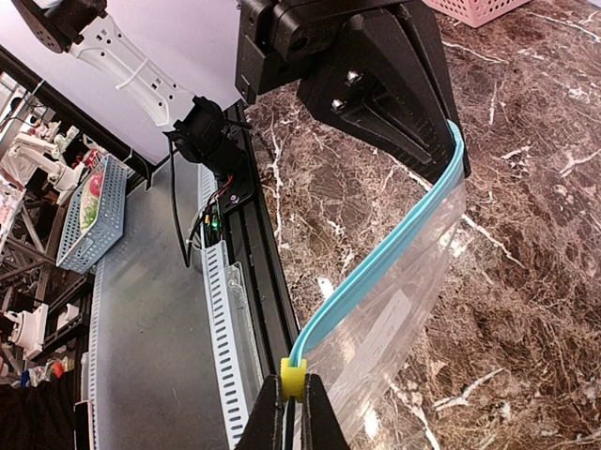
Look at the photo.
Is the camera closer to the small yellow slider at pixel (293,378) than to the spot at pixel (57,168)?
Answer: yes
